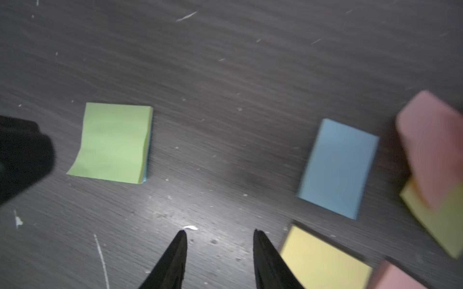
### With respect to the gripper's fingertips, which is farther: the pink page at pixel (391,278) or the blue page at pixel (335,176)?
The pink page

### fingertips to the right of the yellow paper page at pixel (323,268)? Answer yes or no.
No

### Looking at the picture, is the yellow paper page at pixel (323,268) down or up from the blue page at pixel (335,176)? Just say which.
Down

